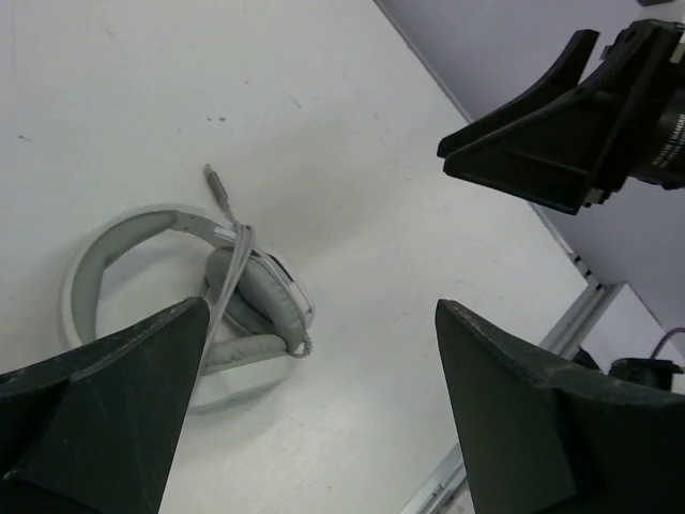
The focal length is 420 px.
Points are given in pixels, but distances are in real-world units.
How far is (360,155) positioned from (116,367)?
1.739 feet

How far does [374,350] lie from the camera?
48.8 centimetres

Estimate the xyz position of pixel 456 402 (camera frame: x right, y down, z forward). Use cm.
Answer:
(3.6, 4.2, 12.5)

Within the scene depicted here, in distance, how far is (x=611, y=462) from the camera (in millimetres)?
57

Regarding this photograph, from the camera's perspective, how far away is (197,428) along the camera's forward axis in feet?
1.26

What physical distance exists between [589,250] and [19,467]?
2.758 ft

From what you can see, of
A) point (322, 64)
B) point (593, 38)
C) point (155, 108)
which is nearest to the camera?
point (593, 38)

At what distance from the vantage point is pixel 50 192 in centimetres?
40.7

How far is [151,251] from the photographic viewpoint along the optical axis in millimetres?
426

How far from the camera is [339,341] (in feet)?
1.56

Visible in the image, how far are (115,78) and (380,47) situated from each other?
1.366 ft

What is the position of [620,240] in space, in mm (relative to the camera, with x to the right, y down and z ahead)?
(477, -35, 694)

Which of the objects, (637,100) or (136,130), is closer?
(637,100)

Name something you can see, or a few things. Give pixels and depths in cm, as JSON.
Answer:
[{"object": "headphones", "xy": [161, 296], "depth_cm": 41.4}]

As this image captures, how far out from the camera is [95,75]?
0.47 m

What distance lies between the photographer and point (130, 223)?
34.2 centimetres

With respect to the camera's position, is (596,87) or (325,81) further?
(325,81)

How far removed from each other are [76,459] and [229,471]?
34.7 cm
